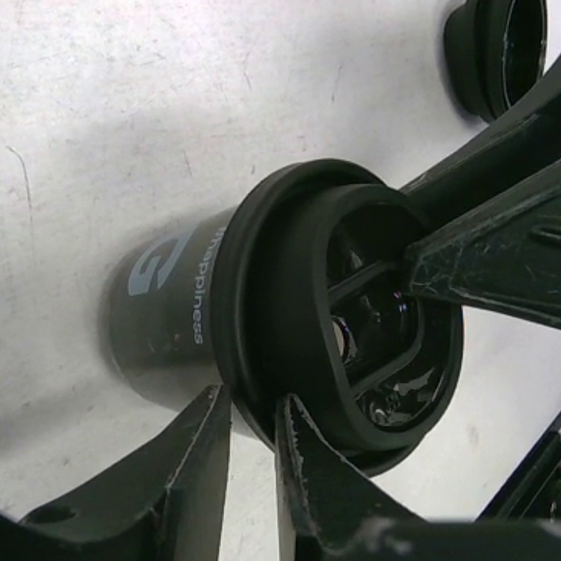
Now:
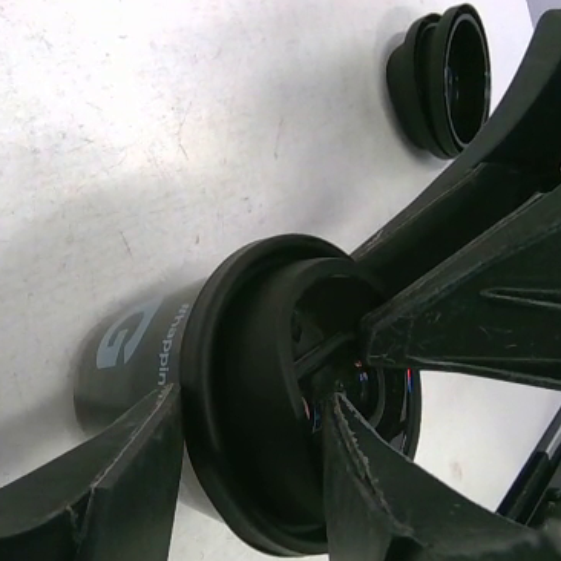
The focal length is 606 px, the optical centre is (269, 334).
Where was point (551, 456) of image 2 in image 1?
out of view
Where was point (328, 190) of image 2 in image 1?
[379, 141]
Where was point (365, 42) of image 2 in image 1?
out of view
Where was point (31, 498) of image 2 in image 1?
on the gripper
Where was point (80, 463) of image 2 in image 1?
on the gripper
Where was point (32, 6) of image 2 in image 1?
out of view
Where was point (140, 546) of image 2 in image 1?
on the gripper
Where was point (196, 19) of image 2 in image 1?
out of view
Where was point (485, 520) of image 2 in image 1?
on the gripper
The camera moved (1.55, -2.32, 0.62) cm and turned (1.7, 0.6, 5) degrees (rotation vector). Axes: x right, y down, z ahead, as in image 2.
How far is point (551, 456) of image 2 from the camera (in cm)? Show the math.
Match in image 1: out of view, so can't triangulate
Depth by eye ≈ 50.7 cm
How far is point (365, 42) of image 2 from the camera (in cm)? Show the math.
Match in image 1: out of view, so can't triangulate
Depth by eye ≈ 35.8 cm
